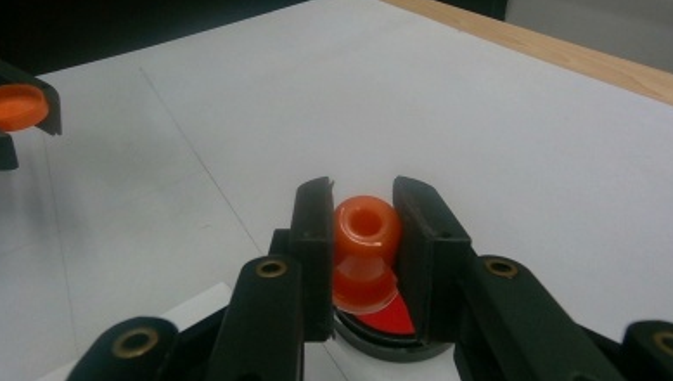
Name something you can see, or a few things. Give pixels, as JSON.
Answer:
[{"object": "orange bottle", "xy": [365, 236]}]

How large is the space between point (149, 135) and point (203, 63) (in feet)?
0.398

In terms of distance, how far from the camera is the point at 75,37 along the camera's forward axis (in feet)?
1.411

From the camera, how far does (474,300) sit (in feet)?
0.221

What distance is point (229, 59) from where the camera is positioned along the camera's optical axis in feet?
1.215

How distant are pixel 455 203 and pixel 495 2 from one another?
131.2 centimetres

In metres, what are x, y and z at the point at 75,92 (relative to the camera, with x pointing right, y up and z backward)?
(-0.241, 0.090, -0.340)

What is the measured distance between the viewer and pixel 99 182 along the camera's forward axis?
0.813 feet

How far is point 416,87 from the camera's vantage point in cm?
31.2

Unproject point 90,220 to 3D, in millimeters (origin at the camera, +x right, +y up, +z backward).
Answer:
(-148, -18, -223)

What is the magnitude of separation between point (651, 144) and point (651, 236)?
0.279ft

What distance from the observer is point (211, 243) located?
20.5cm

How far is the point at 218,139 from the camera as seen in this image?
27.6 cm

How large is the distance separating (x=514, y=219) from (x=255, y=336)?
18.6 cm

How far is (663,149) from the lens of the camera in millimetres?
238

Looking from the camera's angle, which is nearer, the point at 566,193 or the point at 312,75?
the point at 566,193

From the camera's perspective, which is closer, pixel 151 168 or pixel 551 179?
pixel 551 179

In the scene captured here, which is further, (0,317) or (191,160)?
(191,160)
